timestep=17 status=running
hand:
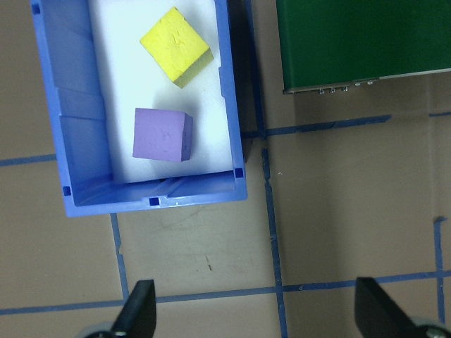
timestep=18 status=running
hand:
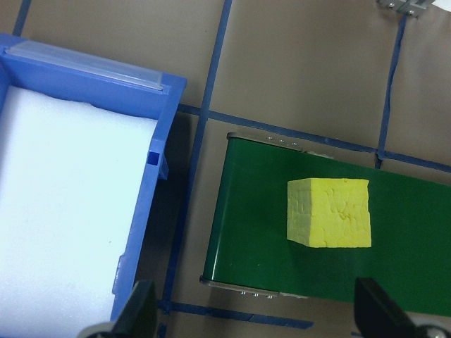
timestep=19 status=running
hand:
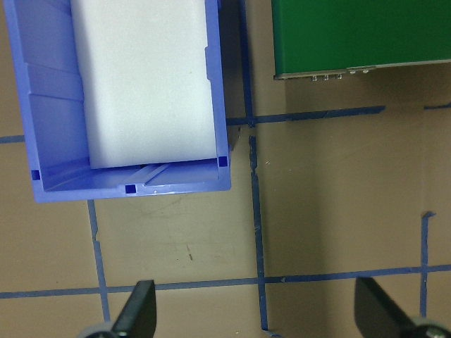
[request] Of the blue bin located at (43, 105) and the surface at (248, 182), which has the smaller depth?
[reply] The blue bin located at (43, 105), it seems.
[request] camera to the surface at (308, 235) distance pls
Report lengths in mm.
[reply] Roughly 473 mm from the viewpoint.
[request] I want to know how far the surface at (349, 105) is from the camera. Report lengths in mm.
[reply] Its depth is about 441 mm.
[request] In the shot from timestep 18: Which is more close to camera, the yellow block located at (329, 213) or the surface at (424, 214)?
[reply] It looks like the yellow block located at (329, 213) is nearer.
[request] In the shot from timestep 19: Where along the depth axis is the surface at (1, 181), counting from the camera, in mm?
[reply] 477 mm.
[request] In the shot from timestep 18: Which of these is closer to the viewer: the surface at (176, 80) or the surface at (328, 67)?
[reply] That's the surface at (176, 80).
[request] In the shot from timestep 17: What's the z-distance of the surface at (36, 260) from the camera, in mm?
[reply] Estimated at 520 mm.
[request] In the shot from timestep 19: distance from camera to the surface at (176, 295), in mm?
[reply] It's 496 mm away.
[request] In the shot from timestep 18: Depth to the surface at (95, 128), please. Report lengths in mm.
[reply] Approximately 374 mm.
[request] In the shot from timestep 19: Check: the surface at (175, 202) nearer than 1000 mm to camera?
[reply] yes
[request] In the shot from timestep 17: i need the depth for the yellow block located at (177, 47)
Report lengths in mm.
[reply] The camera is 379 mm from the yellow block located at (177, 47).
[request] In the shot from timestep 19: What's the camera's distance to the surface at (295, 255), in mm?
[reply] Looks like 479 mm.
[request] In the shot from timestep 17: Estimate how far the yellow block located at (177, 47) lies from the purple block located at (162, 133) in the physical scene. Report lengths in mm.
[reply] Close to 101 mm.
